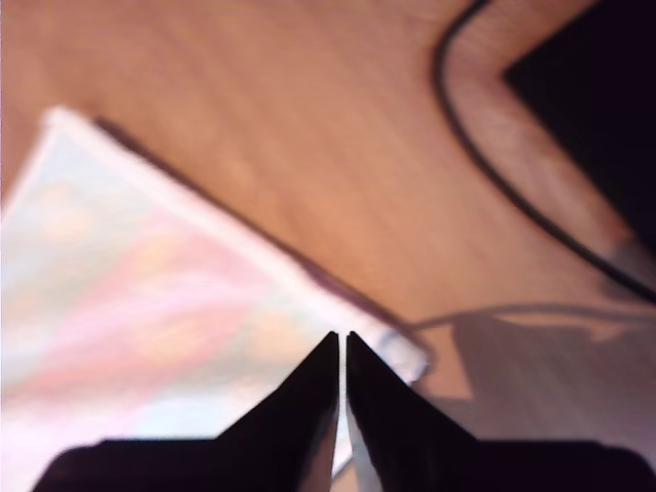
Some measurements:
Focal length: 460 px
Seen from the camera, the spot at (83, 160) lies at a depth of 259 millimeters.
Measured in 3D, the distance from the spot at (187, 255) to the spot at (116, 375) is 71 millimeters.
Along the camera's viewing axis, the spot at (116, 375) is 236 millimeters out.
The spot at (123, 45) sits 262 millimeters from the camera.
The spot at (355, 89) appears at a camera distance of 222 millimeters.
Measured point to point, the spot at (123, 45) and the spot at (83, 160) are 69 millimeters apart.
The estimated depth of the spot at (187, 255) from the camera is 234 millimeters.
